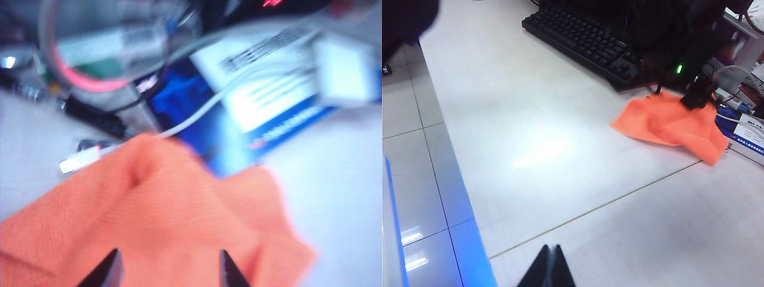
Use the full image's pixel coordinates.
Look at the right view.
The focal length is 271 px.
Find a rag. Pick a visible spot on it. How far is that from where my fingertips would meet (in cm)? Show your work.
Where the fingertips would meet: at (551, 248), depth ≈ 9.6 cm
Rag: at (668, 122), depth ≈ 54.9 cm
Ahead = object depth - fingertip depth = 54.9 - 9.6 = 45.3 cm
Right of the fingertips ≈ 19.5 cm
Down from the fingertips ≈ -7.7 cm
Total distance = √(ahead² + right² + down²) = √(45.3² + 19.5² + (-7.7)²) = 49.9 cm
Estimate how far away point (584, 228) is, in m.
0.427
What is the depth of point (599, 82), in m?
0.656
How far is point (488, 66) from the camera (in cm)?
65.4
